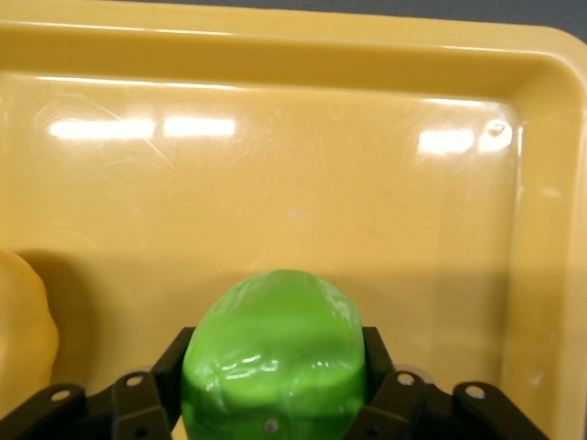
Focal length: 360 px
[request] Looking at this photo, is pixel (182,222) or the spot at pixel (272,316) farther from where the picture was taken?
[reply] Pixel (182,222).
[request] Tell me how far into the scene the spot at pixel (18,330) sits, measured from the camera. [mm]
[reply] Roughly 147 millimeters.
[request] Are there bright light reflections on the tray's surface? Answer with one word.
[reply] Yes
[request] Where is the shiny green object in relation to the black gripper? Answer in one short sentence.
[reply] The green object is between the fingers of the black gripper.
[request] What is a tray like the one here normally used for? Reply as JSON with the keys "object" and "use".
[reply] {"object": "tray", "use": "holding or carrying items"}
